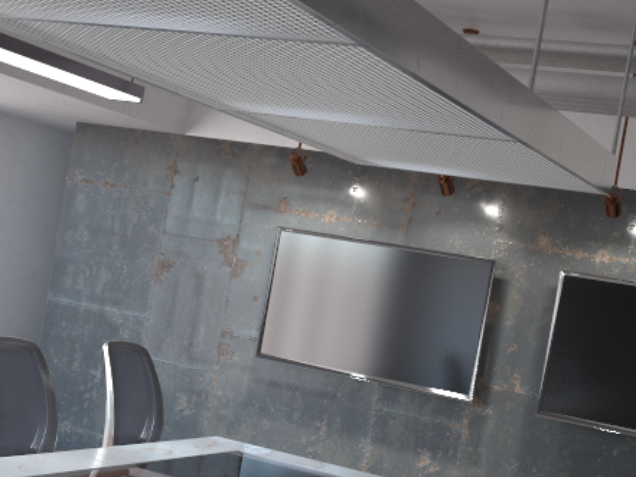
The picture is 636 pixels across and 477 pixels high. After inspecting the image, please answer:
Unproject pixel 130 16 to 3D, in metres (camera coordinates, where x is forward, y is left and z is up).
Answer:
(3.68, 0.54, 0.64)

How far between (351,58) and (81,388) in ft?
21.6

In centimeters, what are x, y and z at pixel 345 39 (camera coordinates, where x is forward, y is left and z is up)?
(344, -7, 53)

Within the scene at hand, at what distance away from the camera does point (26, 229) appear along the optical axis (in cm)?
1110

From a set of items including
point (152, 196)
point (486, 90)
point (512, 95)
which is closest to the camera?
point (486, 90)

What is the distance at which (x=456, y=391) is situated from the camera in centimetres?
853

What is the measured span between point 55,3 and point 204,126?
19.6 feet

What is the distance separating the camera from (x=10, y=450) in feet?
17.8

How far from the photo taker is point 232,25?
11.7 ft

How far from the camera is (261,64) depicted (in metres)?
4.17

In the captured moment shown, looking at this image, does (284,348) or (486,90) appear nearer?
(486,90)

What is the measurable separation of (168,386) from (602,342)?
3.26m

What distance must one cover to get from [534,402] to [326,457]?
5.02ft

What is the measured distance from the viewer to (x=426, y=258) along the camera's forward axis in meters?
8.70

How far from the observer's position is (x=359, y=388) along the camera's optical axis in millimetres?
8942

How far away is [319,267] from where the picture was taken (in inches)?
355

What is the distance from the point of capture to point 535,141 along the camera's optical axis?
5045mm

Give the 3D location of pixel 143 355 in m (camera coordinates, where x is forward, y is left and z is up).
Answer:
(6.54, 0.90, -0.60)

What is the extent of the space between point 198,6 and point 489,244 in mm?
5534

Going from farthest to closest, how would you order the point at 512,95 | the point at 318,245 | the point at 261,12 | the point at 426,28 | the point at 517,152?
the point at 318,245 → the point at 517,152 → the point at 512,95 → the point at 426,28 → the point at 261,12

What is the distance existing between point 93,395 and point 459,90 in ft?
20.7

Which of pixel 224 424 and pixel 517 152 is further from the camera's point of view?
pixel 224 424

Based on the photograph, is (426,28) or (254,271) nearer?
(426,28)
